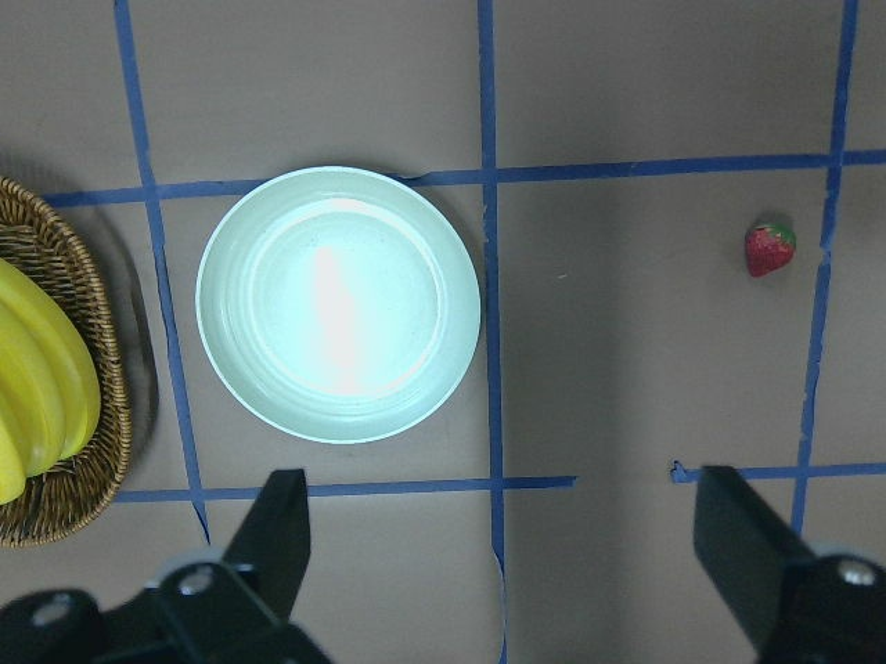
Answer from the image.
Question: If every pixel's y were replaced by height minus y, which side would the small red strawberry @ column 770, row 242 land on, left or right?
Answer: right

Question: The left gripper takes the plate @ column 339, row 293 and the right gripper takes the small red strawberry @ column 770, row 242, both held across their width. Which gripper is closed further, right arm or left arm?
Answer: right arm

